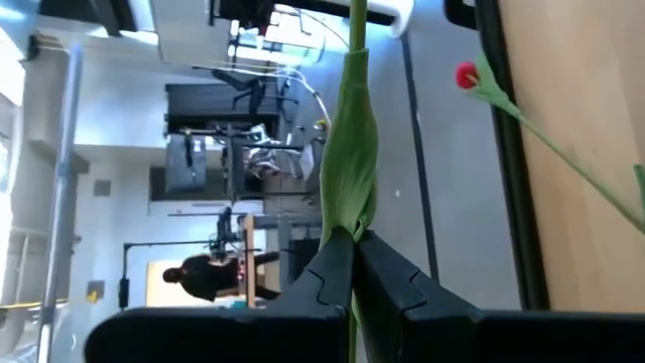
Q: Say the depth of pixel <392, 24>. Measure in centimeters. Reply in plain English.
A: From the lens, pixel <392, 24> is about 224.6 cm away.
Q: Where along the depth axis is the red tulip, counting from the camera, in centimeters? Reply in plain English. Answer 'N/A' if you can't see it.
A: The scene depth at the red tulip is 44.4 cm.
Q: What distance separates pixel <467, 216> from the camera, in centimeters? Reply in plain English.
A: Pixel <467, 216> has a depth from the camera of 155.2 cm.
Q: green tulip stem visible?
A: yes
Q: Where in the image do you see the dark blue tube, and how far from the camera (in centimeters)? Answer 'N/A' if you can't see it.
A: N/A
